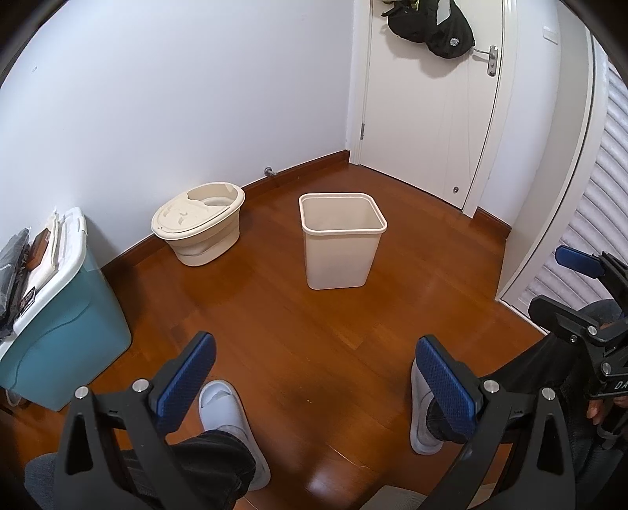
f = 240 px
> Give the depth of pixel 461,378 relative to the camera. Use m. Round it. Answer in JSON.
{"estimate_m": 0.07}
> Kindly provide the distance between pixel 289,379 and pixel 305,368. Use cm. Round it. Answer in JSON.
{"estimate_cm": 5}
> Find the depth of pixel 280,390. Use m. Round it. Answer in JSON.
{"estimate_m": 0.56}
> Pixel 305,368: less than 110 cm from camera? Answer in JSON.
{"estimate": true}
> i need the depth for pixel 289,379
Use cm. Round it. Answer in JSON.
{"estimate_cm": 58}
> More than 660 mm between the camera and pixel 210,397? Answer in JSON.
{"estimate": false}
